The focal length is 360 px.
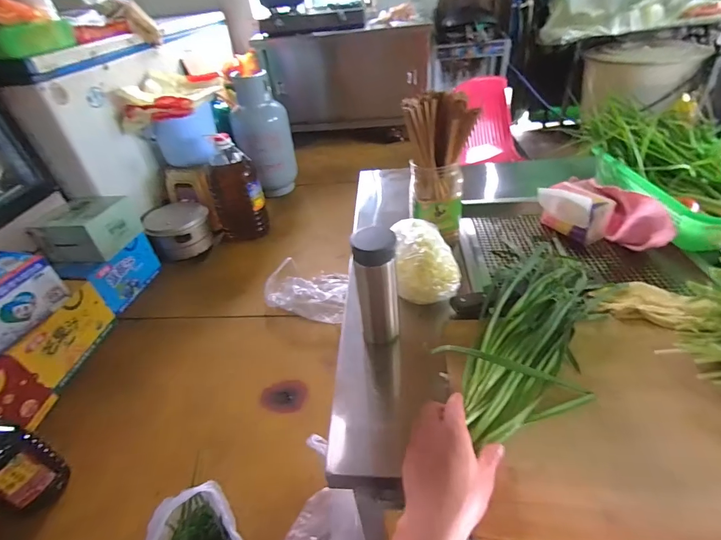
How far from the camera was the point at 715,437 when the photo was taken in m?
0.419

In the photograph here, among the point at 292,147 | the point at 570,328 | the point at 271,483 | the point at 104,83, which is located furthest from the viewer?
the point at 292,147

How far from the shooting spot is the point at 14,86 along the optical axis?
1.302m

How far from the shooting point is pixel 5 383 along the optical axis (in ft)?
3.536

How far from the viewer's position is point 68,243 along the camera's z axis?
1.524 metres

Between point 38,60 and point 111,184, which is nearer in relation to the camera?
point 38,60

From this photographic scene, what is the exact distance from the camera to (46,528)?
36.74 inches

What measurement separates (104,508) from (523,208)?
1364 mm

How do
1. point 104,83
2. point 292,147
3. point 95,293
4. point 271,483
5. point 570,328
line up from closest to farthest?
point 570,328, point 271,483, point 95,293, point 104,83, point 292,147

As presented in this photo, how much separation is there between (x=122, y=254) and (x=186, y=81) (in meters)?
0.945

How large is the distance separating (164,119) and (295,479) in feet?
5.187

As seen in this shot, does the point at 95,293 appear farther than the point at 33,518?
Yes

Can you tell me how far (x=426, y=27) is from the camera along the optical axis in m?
2.382

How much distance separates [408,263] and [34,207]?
1.529 metres

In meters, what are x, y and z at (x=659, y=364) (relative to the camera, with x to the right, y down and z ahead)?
(0.403, 0.127, 0.492)

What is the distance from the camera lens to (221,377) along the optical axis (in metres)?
1.271

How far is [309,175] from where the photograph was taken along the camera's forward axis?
7.530ft

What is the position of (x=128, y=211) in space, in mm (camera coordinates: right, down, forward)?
(-1001, -253, 1576)

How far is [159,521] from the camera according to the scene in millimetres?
608

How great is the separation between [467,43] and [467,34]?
4.8 centimetres

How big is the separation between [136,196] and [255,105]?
2.540 feet

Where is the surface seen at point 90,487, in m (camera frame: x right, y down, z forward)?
(-0.715, 0.575, 0.965)

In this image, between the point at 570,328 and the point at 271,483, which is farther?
the point at 271,483
